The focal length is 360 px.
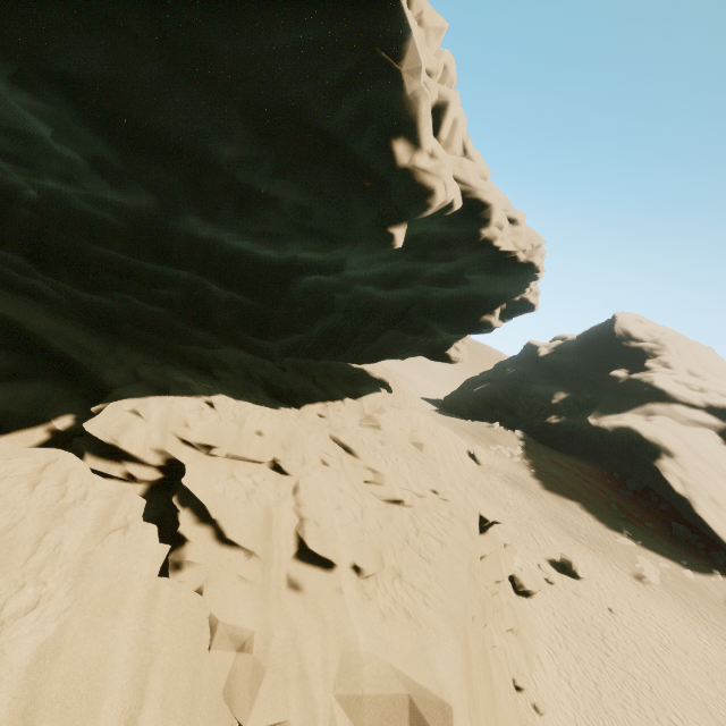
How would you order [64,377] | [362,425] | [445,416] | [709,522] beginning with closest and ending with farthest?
[64,377] < [362,425] < [709,522] < [445,416]

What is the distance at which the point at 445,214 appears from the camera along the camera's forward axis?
8719 mm

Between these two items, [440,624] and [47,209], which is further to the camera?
[47,209]

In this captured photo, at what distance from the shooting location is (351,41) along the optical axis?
4516 millimetres

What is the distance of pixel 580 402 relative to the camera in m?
42.8

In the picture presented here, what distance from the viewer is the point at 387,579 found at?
23.2 feet

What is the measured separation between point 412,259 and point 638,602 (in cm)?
2305

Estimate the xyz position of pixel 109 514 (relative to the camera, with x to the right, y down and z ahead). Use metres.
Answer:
(-2.68, 1.60, 3.83)

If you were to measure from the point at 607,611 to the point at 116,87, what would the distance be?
1022 inches

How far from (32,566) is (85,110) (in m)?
5.45

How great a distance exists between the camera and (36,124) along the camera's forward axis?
5578 mm

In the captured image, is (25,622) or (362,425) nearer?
(25,622)

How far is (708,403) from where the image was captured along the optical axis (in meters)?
35.4

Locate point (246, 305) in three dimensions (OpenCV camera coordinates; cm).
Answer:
(-331, -163, 1034)

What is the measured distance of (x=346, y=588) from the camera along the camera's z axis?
6.55m

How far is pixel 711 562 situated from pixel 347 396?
28.2 meters

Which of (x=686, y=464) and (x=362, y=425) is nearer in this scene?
(x=362, y=425)

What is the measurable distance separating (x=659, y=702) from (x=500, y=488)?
53.5 ft

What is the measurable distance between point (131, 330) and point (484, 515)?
13.4 metres

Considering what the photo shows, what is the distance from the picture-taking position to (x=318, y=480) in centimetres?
896

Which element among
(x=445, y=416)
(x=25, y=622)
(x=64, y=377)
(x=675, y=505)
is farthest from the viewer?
(x=445, y=416)

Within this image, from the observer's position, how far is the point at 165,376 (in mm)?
10367

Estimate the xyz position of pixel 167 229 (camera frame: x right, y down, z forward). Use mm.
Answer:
(-3973, -2707, 7371)
